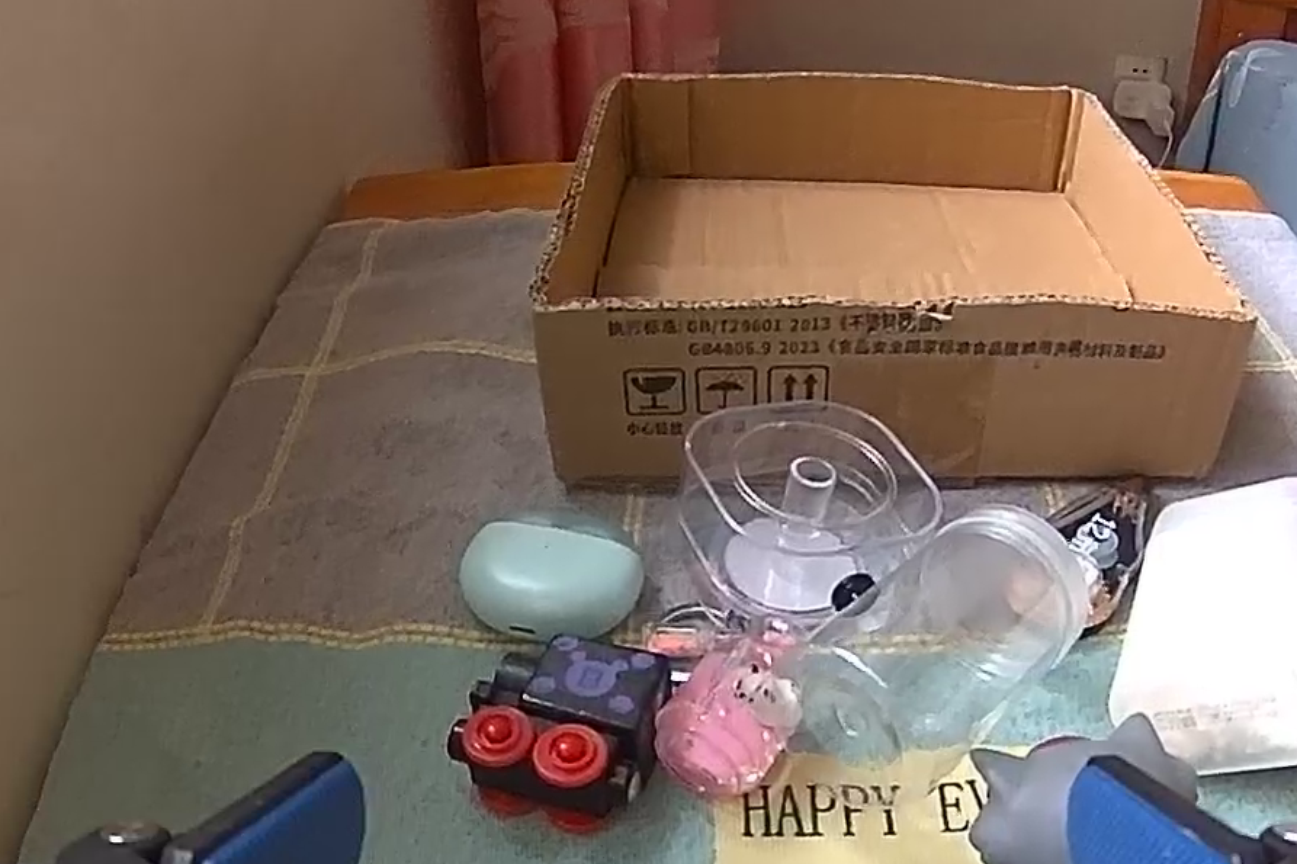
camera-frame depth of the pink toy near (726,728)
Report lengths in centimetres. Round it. 29 cm
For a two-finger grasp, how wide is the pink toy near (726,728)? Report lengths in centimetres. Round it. 3 cm
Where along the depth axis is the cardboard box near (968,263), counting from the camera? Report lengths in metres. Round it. 0.50 m
